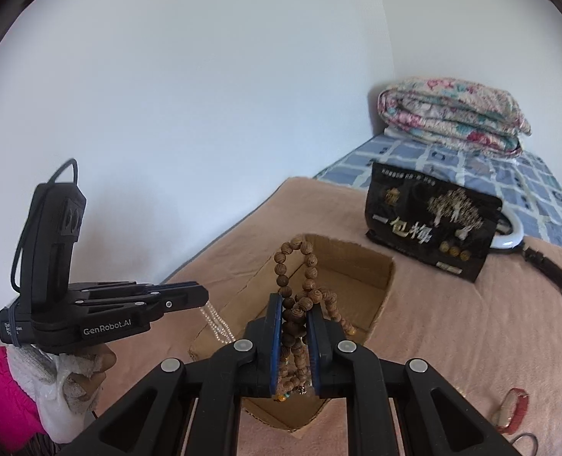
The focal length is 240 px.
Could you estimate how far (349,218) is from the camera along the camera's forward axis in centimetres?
49.9

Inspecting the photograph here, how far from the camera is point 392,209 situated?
1.216ft

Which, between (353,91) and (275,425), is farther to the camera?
(353,91)

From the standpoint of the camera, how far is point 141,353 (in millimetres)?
307

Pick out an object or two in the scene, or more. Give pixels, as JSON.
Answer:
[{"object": "long brown wooden bead necklace", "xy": [307, 264]}, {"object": "white ring light", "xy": [512, 237]}, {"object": "pearl necklace", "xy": [215, 323]}, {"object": "red bracelet", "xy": [516, 413]}]

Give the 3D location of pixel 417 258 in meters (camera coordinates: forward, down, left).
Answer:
(0.359, 0.051, -0.237)

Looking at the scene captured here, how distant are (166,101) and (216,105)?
0.117 m

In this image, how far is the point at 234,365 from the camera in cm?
6.6

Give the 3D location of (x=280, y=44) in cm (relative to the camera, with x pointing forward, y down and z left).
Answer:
(49.9, -50.2, 0.7)

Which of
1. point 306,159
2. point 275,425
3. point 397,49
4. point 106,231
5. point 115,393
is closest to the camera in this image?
point 275,425

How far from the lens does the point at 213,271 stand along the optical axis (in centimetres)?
44.1

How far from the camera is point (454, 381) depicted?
0.597 ft

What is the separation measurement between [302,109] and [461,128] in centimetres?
72.5

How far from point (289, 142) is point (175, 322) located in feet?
1.768

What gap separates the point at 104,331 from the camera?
94 mm

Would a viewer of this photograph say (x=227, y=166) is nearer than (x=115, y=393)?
No

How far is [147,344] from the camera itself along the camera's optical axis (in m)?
0.321

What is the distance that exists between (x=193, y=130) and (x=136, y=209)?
0.627ft
